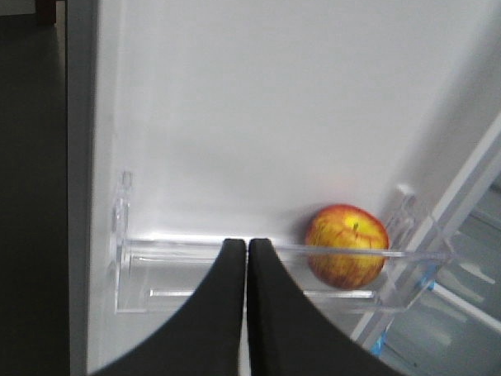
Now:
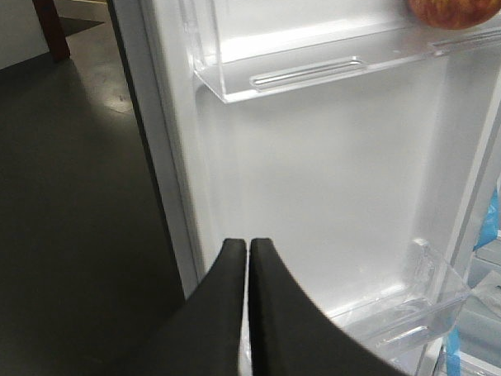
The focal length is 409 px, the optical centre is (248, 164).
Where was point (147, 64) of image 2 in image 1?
[81, 247]
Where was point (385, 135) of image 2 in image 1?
hidden
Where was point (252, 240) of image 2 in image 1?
on the gripper
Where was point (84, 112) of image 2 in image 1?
[51, 90]
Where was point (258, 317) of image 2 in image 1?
on the gripper
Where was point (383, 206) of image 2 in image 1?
hidden
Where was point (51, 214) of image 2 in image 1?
out of view
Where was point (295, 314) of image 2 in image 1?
on the gripper
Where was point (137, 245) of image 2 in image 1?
[61, 253]
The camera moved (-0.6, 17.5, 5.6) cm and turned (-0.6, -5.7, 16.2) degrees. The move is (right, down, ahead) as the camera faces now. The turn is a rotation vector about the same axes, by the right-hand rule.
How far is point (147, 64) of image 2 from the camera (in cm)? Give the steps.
Match in image 1: (81, 247)
Lens distortion: small
With the camera's turn undone = (81, 247) rotated by (0.6, 5.7, -16.2) degrees = (154, 276)
Parallax in y = 276 - 64 = 212 px
Pixels from centre = 276 - 164 = 112 px
Depth = (focal length * move down - pixels from centre * move ahead) / parallax = (409 * 17.5 - 112 * 5.6) / 212 = (7157.5 - 627.2) / 212 = 6530.3 / 212 = 30.8 cm
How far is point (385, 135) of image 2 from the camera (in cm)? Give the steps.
Match in image 1: hidden, so can't triangulate
Estimated depth: about 44.3 cm
